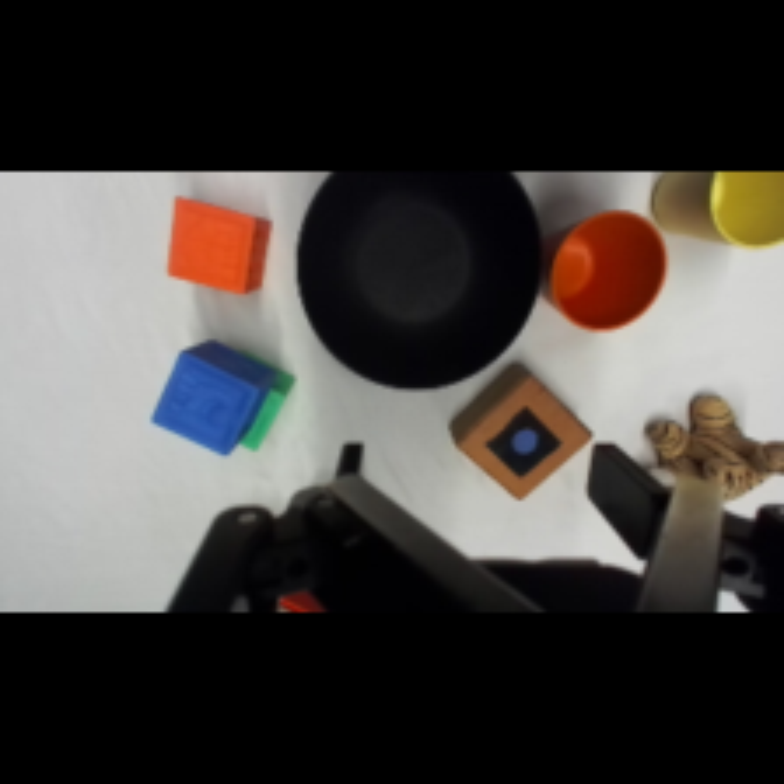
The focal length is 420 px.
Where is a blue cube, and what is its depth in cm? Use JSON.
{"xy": [215, 397], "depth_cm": 28.3}
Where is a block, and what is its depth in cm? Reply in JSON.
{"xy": [516, 432], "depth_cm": 36.9}
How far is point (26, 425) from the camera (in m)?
0.393
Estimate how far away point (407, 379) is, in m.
0.333
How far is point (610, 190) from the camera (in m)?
0.347
